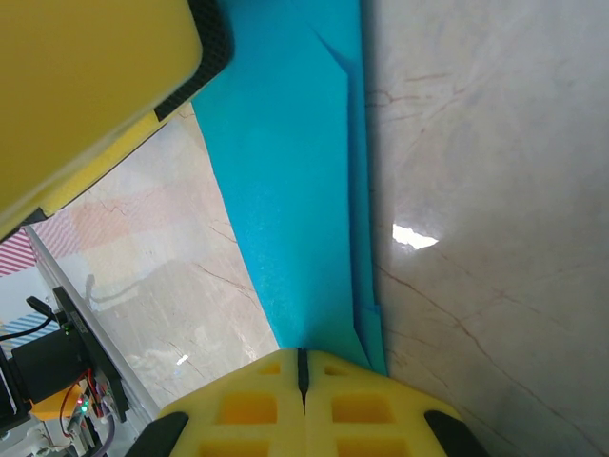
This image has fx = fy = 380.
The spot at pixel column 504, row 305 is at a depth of 0.052 metres.
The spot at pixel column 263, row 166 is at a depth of 0.079 metres.
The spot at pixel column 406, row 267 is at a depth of 0.063 metres.
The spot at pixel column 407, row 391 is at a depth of 0.068 metres.
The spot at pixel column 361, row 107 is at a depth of 0.058 metres.
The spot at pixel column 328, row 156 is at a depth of 0.065 metres.
